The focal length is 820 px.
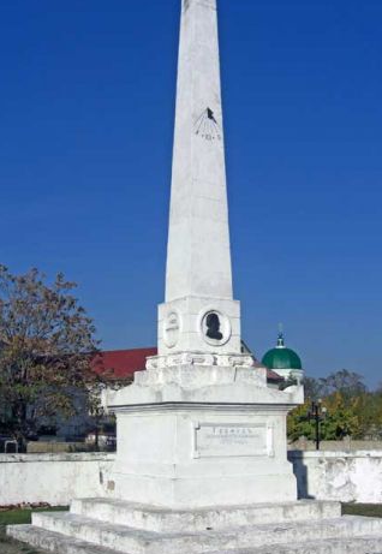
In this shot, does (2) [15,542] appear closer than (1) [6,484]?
Yes

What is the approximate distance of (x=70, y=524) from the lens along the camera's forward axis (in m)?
12.2

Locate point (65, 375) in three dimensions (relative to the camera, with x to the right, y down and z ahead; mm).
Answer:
(-4836, 3794, 31949)

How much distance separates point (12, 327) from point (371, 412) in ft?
128

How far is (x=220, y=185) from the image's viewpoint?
13.2m

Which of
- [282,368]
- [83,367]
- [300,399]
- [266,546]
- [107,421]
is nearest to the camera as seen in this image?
[266,546]

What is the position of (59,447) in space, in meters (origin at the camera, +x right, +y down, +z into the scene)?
(-4.73, 6.14, 29.91)

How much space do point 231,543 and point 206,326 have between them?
3.35 m

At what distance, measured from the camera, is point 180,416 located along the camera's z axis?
1179 cm

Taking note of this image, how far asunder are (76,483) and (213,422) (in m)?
9.03

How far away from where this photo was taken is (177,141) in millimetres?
13568

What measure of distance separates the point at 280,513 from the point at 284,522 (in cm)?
13

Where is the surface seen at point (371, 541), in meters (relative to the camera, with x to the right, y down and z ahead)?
(2.51, 3.66, 11.45)

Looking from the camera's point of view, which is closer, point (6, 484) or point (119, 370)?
point (6, 484)

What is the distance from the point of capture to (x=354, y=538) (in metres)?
11.5

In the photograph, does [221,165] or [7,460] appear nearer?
[221,165]

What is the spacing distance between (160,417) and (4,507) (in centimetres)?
858

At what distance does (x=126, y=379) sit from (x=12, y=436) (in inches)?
447

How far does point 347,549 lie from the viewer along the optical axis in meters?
11.1

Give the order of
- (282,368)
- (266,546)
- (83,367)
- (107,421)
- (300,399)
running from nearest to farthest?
(266,546)
(300,399)
(83,367)
(107,421)
(282,368)

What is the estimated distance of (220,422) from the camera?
1213 centimetres

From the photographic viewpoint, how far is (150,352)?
2719 inches

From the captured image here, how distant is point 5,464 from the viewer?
19.4m
